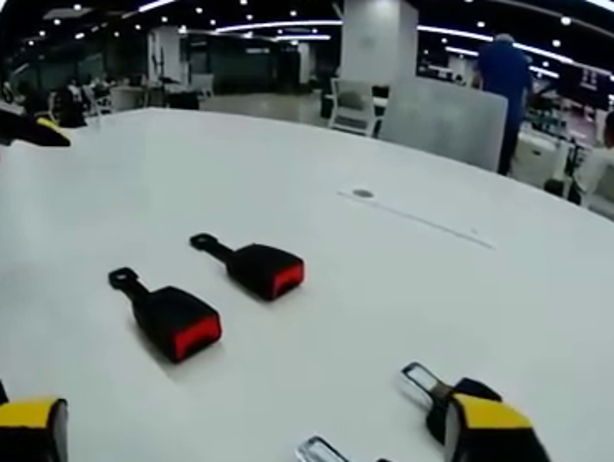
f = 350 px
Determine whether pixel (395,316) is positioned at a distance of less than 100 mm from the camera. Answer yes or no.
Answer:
No.
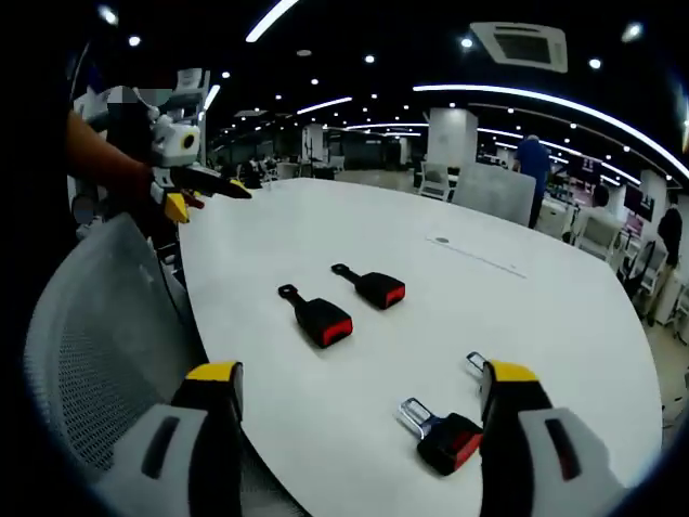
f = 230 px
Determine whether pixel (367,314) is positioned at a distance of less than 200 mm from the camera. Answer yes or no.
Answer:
No.
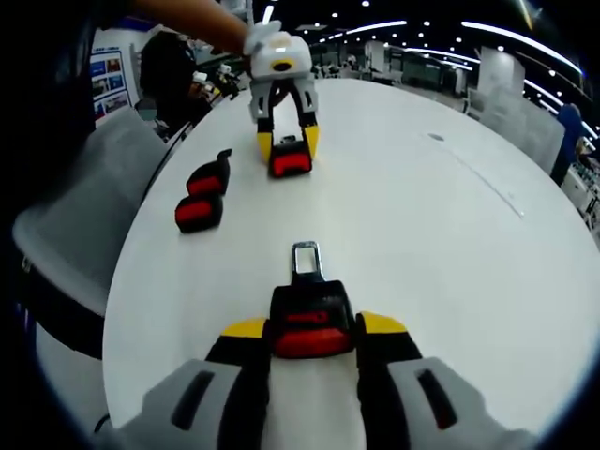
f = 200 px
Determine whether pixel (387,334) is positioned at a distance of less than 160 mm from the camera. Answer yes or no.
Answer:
Yes.
